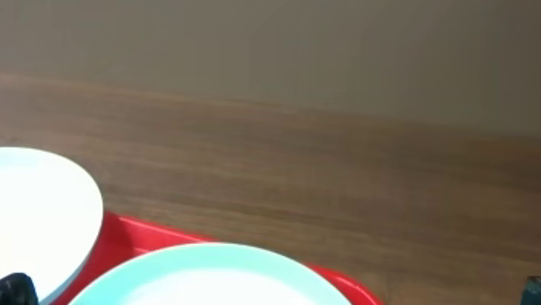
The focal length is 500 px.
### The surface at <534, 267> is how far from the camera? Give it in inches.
16.0

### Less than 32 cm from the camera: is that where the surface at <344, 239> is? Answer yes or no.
No.

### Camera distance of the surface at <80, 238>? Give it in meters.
0.349

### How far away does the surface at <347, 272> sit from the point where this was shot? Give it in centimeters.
38.2

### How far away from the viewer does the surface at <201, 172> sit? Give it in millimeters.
487

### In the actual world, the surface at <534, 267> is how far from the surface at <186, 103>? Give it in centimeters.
41.7

